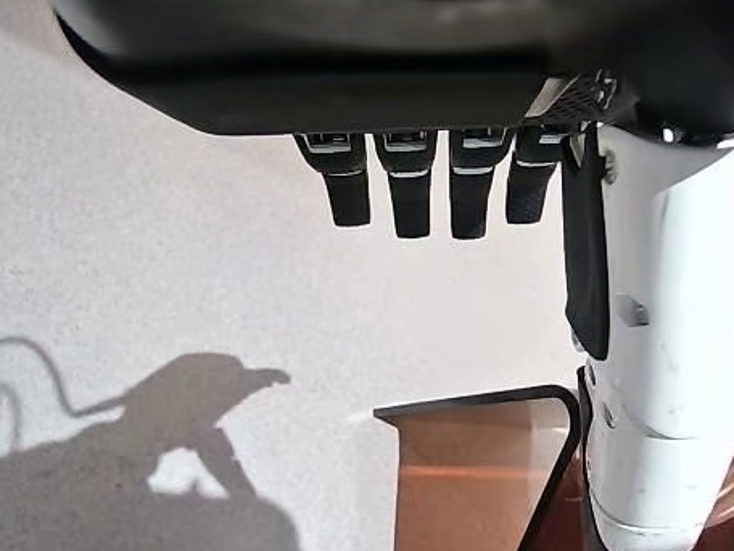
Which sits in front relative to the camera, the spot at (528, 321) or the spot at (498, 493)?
When the spot at (528, 321) and the spot at (498, 493) are compared by distance to the camera, the closer is the spot at (498, 493).
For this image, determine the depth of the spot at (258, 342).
Along the camera's viewing axis, the spot at (258, 342) is 24.5 inches out.
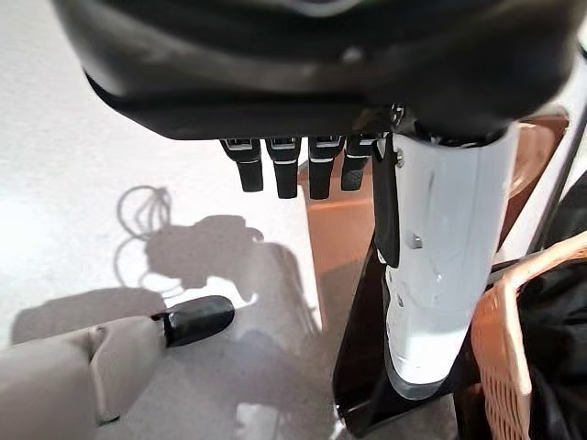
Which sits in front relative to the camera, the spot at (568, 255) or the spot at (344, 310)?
When the spot at (568, 255) and the spot at (344, 310) are compared by distance to the camera, the closer is the spot at (568, 255).
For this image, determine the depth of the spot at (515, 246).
Along the camera's viewing axis, the spot at (515, 246) is 30.3 inches out.
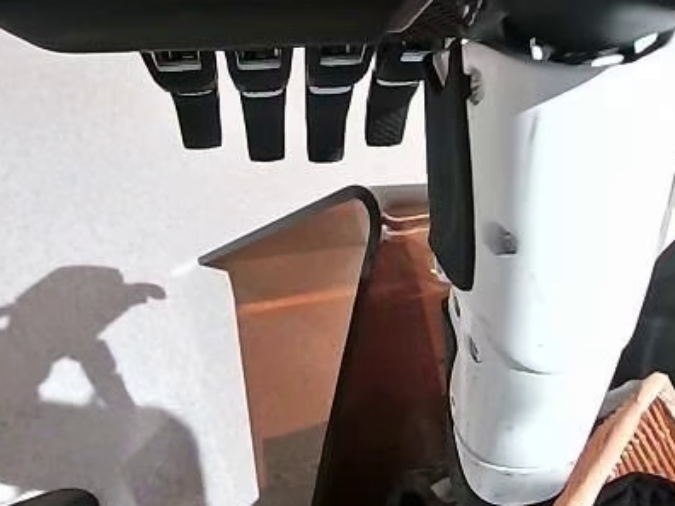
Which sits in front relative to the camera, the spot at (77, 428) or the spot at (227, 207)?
When the spot at (77, 428) and the spot at (227, 207) are compared by distance to the camera, the closer is the spot at (77, 428).
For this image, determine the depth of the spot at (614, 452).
Along the camera's viewing axis, the spot at (614, 452) is 13.1 inches out.
